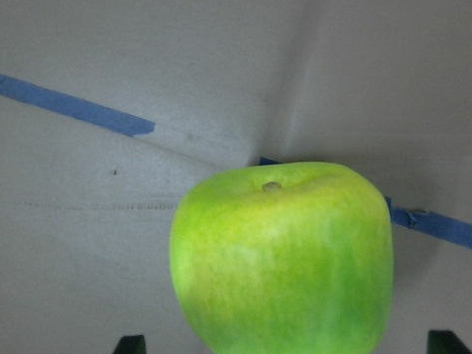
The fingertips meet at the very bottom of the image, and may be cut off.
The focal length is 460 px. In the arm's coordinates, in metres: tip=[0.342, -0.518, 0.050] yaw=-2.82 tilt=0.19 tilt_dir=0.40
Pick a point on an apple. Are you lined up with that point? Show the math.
Apple: pixel (282, 272)
Going straight down, the gripper lands at: (283, 343)
Gap right in the image ≈ 0.002 m
Gap up in the image ≈ 0.032 m
Image right, in the arm's axes = (cos(yaw), sin(yaw)) = (cos(-2.82), sin(-2.82)) = (-0.949, -0.316)
Image up, in the arm's axes = (-sin(yaw), cos(yaw)) = (0.316, -0.949)
Move = gap right * image right + gap up * image up = 0.002 * (-0.949, -0.316) + 0.032 * (0.316, -0.949) = (0.008, -0.031) m
Goal = tip + move = (0.342, -0.518) + (0.008, -0.031) = (0.350, -0.549) m
Distance to move = sqrt(0.008^2 + (-0.031)^2) = 0.032 m
Lined up (within 0.02 m)? 0.032 >= 0.02, so no
